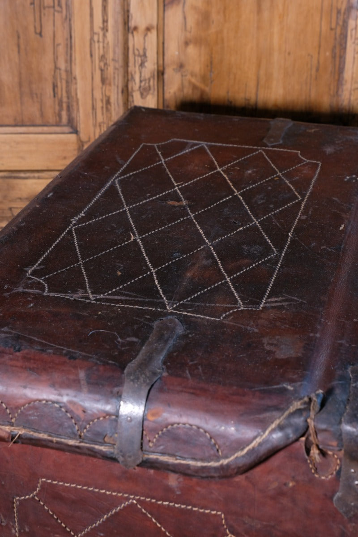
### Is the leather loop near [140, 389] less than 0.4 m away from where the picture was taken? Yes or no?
No.

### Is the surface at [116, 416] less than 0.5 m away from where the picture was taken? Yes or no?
No.

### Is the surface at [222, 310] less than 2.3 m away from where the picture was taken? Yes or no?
Yes.

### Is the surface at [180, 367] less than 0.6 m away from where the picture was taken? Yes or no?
No.

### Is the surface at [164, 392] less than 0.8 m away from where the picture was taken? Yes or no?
No.

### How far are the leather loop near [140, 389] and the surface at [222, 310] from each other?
About 6.7 in.

